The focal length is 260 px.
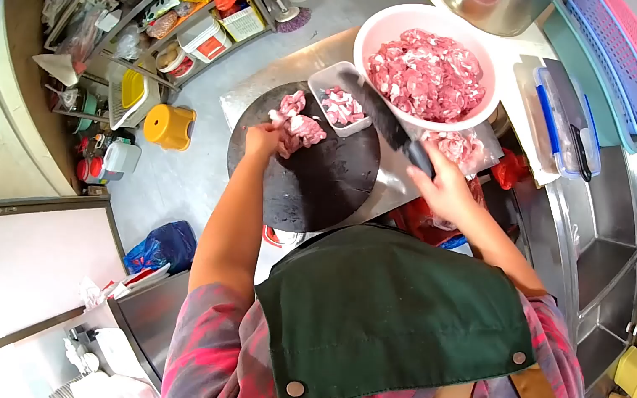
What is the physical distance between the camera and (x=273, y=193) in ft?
1.890

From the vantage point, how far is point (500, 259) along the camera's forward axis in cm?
28.6

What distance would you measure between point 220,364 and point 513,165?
86.0 cm

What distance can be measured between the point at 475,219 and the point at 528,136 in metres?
0.367

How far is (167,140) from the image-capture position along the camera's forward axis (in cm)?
137.3

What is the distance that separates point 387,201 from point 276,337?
1.505ft

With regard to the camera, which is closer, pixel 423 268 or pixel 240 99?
pixel 423 268

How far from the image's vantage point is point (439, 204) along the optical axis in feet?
1.037

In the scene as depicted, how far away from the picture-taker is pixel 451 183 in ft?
1.001

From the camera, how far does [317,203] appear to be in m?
0.549

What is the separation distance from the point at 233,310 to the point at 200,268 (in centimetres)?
9.9

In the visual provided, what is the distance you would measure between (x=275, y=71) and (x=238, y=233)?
1.569ft

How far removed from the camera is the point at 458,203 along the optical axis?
0.307 meters

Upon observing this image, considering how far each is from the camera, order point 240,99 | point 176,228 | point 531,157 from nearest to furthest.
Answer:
point 531,157, point 240,99, point 176,228

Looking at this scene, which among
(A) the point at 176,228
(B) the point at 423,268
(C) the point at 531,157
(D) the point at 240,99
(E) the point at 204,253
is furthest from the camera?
(A) the point at 176,228

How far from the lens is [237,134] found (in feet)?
1.940

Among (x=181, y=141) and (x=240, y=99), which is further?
(x=181, y=141)

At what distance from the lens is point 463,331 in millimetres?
169

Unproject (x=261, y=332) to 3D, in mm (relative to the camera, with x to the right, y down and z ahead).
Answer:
(-49, 110, 191)

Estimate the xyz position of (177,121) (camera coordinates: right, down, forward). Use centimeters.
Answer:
(-87.0, -49.7, 138.8)

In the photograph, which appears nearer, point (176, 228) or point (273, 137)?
point (273, 137)

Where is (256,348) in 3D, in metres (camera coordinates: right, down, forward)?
(-0.052, 0.119, 0.179)

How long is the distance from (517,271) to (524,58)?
563mm
